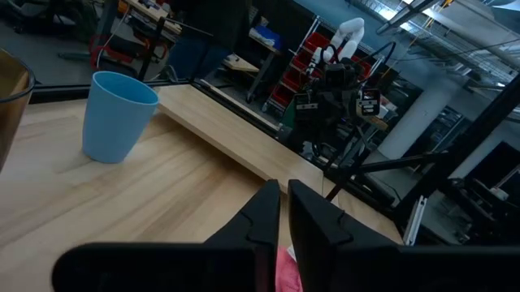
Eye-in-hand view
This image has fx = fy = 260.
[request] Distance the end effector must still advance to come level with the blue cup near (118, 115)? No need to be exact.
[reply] 20 centimeters
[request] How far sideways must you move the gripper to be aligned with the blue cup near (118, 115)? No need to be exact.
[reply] Left 18 centimeters
